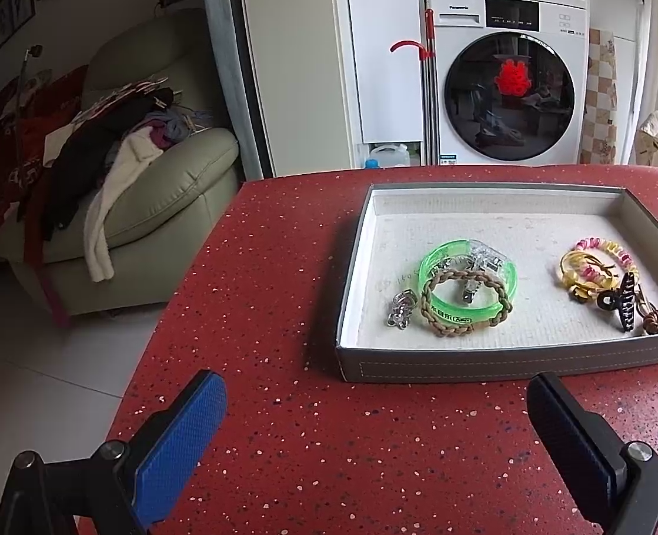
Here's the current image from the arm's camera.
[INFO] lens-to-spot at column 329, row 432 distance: 20 centimeters
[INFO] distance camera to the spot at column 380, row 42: 108 centimeters
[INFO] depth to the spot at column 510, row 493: 14 centimeters
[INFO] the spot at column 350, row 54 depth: 106 centimeters
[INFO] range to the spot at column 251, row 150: 111 centimeters
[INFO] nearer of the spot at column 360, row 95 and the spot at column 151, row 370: the spot at column 151, row 370
